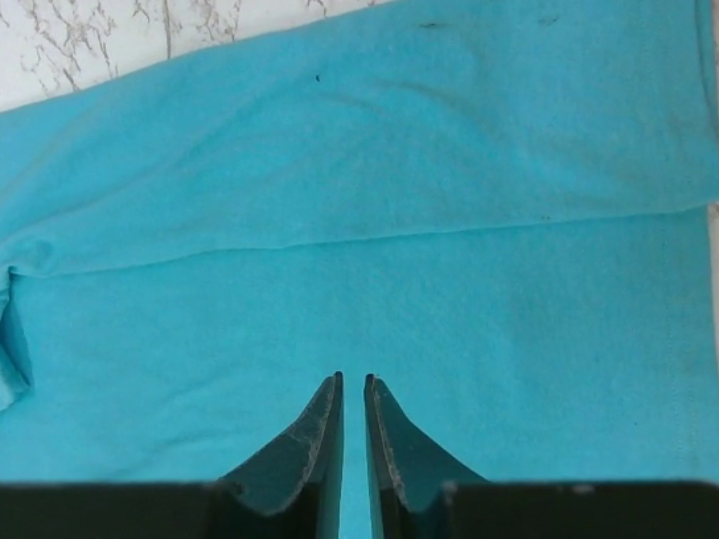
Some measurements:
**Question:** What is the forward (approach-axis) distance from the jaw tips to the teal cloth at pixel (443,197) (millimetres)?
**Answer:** 122

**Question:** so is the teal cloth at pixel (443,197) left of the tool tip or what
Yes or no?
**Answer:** No

